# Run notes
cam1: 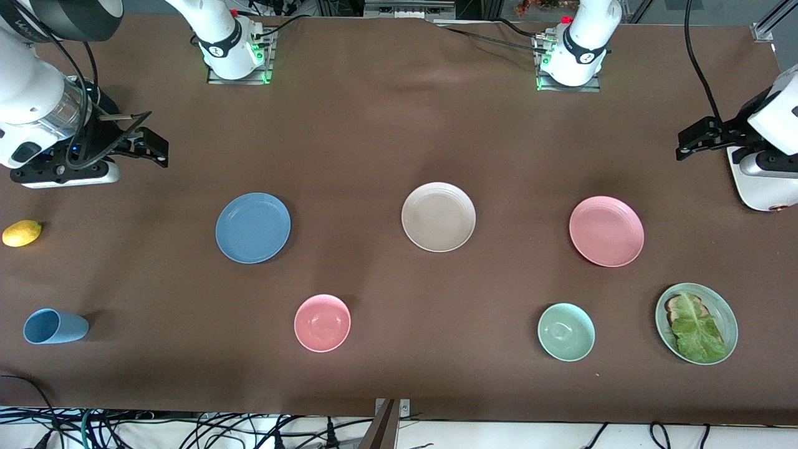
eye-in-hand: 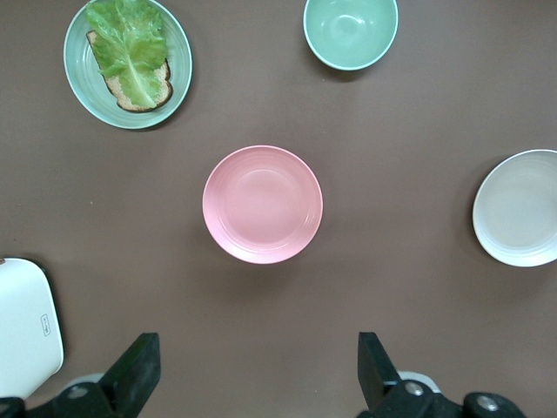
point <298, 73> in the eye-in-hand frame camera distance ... 540 mm
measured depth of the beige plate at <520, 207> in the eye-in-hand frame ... 563 mm
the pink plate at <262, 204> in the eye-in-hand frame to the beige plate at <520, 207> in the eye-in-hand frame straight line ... 434 mm
